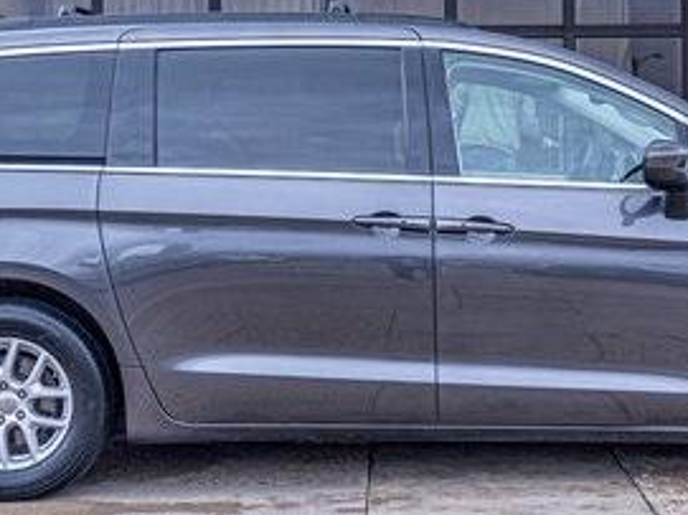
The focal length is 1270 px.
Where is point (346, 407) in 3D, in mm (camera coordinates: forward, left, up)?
(4984, -12, -583)

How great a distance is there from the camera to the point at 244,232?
4952mm

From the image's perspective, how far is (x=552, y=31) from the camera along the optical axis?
420 inches

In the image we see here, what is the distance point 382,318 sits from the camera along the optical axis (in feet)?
16.2

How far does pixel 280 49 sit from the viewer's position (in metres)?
5.14

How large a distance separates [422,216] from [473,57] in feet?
2.33

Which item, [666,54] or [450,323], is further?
[666,54]

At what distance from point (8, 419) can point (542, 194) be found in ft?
7.46

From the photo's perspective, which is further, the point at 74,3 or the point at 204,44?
the point at 74,3

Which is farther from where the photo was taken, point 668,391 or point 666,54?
point 666,54

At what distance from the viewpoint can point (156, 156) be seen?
507cm

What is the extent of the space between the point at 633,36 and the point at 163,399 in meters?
6.92

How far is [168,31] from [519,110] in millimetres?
1470

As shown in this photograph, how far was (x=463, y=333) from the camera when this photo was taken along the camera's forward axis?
16.1 ft

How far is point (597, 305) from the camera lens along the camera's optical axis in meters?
4.87

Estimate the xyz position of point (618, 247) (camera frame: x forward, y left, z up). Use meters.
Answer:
(4.87, -1.06, 0.04)

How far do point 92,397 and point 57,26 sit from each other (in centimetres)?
153

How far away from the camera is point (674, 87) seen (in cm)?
1076

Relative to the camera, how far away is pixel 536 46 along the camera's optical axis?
16.8 ft

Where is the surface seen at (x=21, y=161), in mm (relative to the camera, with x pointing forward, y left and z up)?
(5083, 1277, 385)

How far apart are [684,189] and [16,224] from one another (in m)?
2.60
